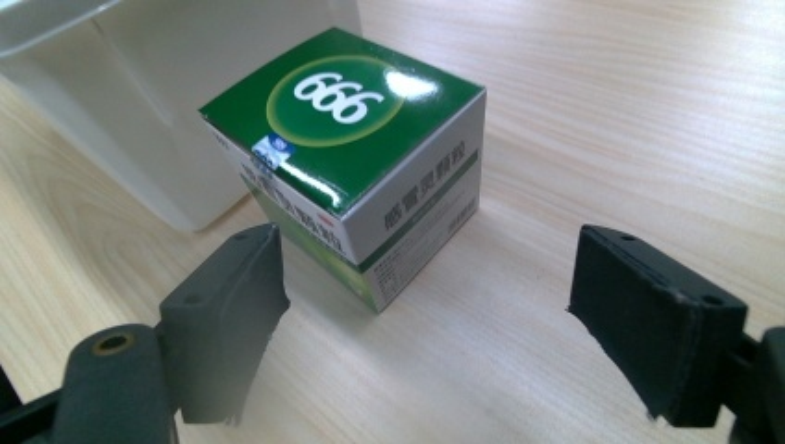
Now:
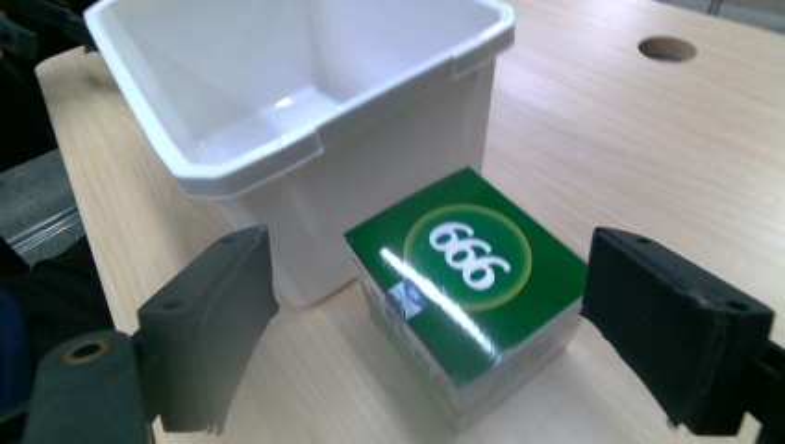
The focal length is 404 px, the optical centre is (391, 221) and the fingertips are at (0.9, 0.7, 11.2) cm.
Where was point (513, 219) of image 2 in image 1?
[384, 58]
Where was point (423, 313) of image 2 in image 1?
[291, 158]
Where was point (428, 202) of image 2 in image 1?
[290, 63]
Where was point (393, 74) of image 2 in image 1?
out of view
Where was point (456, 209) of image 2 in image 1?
[321, 62]
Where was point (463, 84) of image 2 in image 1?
out of view
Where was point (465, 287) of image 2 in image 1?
[335, 124]
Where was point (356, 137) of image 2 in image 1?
out of view
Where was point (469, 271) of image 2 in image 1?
[339, 109]
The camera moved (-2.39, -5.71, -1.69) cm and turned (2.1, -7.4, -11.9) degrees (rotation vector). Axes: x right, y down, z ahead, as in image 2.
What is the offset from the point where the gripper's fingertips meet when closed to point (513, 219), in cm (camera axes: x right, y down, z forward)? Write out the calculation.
Same point in image 1: (384, 58)
Lens distortion: small
With the camera's turn undone = (384, 58) rotated by (-2.1, 7.4, 11.9) degrees = (468, 81)
Disparity in y = 81 - 219 = -138 px
Pixels from centre = 81 - 221 = -140 px
Depth = (focal length · move down - pixels from centre · move ahead) / disparity = (404 · (-5.71) - (-140) · (-1.69)) / (-138) = (-2306.84 - 236.6) / (-138) = -2543.44 / (-138) = 18.4 cm
Right of the camera = (x - centre x) · depth / focal length = (513 - 391) · 18.4 / 404 = 5.6 cm
Down from the camera = (y - centre y) · depth / focal length = (219 - 221) · 18.4 / 404 = -0.1 cm
Offset = (right, down, depth) - fingertips = (5.6, -0.1, 18.4) - (0.9, 0.7, 11.2) = (4.7, -0.8, 7.2) cm
Between the fingers? no
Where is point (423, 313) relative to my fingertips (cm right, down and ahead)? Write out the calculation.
Same point in image 1: (291, 158)
Lens distortion: small
With the camera's turn undone = (291, 158) rotated by (-2.1, 7.4, 11.9) degrees = (358, 161)
Disparity in y = 161 - 313 = -152 px
Pixels from centre = 161 - 221 = -60 px
Depth = (focal length · move down - pixels from centre · move ahead) / disparity = (404 · (-5.71) - (-60) · (-1.69)) / (-152) = (-2306.84 - 101.4) / (-152) = -2408.24 / (-152) = 15.8 cm
Right of the camera = (x - centre x) · depth / focal length = (423 - 391) · 15.8 / 404 = 1.3 cm
Down from the camera = (y - centre y) · depth / focal length = (313 - 221) · 15.8 / 404 = 3.6 cm
Offset = (right, down, depth) - fingertips = (1.3, 3.6, 15.8) - (0.9, 0.7, 11.2) = (0.4, 2.9, 4.6) cm
Between the fingers? no
